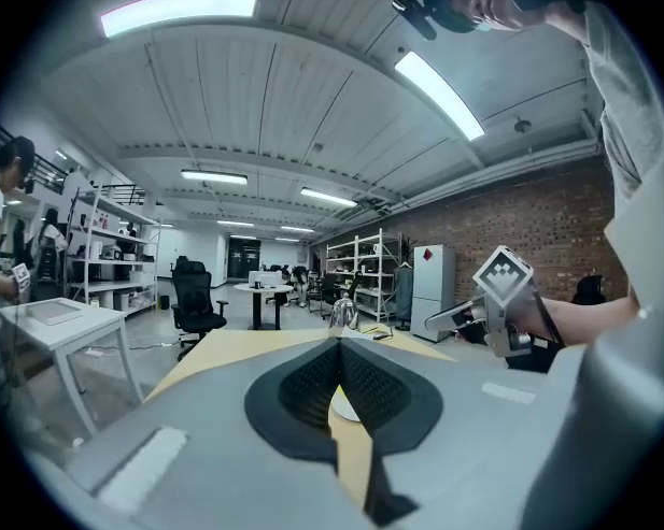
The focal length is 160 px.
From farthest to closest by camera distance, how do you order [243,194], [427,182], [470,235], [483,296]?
[243,194] > [427,182] > [470,235] > [483,296]

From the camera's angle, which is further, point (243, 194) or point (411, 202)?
point (243, 194)

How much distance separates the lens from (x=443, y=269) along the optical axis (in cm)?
210.4

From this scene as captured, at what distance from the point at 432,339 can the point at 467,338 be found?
8.244ft

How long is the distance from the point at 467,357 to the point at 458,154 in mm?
2910

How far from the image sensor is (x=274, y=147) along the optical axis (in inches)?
80.22

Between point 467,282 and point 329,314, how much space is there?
2784 mm

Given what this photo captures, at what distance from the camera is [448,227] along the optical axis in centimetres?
250.5

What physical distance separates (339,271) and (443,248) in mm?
3223

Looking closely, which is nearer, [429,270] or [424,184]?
[429,270]

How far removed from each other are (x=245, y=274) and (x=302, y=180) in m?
3.95

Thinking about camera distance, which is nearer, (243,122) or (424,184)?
(243,122)

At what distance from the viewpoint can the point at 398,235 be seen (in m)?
3.53

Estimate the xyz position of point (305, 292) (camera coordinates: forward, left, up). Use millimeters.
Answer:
(4456, 749, -781)

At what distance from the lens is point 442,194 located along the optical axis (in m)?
2.38

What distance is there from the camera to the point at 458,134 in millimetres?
1247

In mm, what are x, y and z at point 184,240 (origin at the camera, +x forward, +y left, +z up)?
(4633, 5282, 855)

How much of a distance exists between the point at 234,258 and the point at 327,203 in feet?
12.31

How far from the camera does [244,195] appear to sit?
362.7 centimetres

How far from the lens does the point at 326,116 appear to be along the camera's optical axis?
1.49 meters

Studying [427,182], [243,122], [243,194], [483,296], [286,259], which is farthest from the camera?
[286,259]

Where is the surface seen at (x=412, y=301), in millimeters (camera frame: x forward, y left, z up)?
(2531, -1356, -623)

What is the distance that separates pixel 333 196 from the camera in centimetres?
295.7
